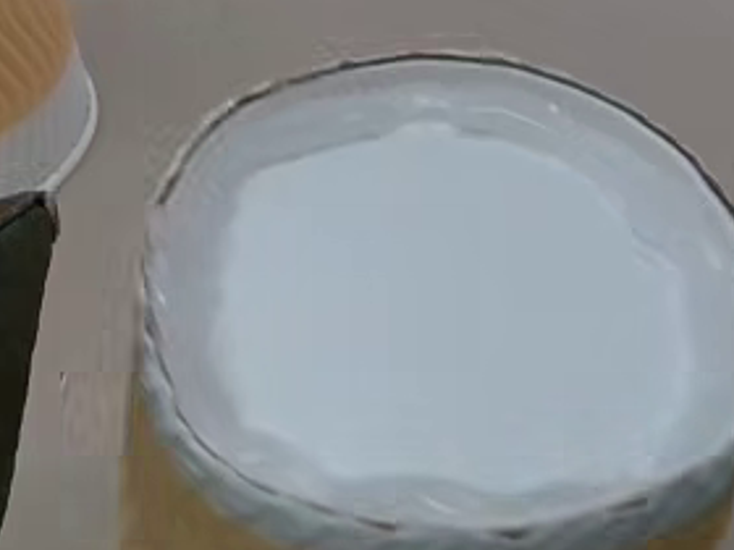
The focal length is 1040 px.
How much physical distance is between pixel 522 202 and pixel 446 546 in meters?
0.031

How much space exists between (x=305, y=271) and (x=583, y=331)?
2.2 centimetres

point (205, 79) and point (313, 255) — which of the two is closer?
point (313, 255)

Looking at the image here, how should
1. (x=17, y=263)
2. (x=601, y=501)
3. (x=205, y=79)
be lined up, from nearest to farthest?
(x=601, y=501)
(x=17, y=263)
(x=205, y=79)

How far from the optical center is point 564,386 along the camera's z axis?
0.077 metres

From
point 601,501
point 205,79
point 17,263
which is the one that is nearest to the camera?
point 601,501

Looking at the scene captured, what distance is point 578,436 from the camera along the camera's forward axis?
0.074 meters

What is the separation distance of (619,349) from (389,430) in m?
0.019

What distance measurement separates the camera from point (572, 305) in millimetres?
82

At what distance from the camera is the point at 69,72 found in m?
0.199

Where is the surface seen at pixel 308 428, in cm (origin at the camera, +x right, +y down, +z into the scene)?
(-0.4, 1.1, 7.4)

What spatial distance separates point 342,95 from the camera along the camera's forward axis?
3.79 inches

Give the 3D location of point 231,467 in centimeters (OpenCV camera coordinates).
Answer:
(-0.9, 1.3, 7.1)

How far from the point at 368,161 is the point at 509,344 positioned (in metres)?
0.023

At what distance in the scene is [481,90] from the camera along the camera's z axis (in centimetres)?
9.8

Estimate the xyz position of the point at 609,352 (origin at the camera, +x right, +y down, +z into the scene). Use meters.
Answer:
(0.018, 0.006, 0.079)

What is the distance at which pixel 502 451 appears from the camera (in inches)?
2.86

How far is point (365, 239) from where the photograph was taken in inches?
3.38

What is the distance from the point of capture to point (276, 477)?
0.071 metres

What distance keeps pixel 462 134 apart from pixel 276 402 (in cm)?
3.3

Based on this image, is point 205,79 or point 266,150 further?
point 205,79

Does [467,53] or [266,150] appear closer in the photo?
[266,150]
